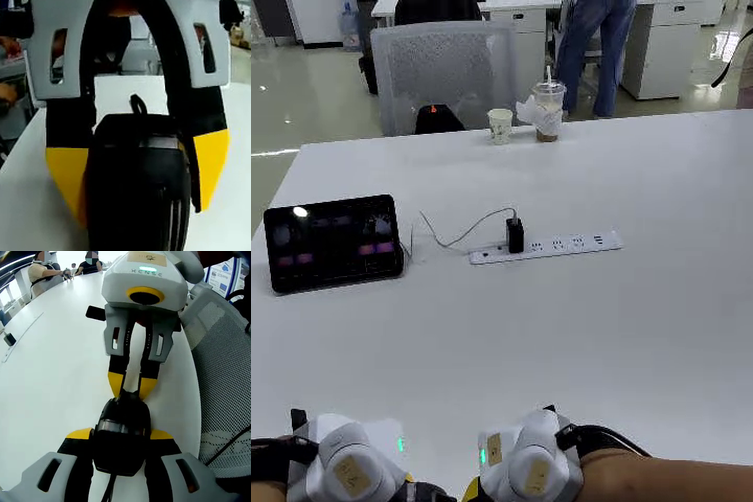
How far off is the tape measure at 135,207 from whoever took this picture, in mm? -> 93 mm.
How far off is the spot at pixel 37,6 from whoever took this picture, in mm? -> 103 mm.
How far off is the spot at pixel 196,242 from whoever took this picture, in mm? -> 144 mm.
How far off is the spot at pixel 168,146 from whoever took this picture, in mm? -> 98 mm.
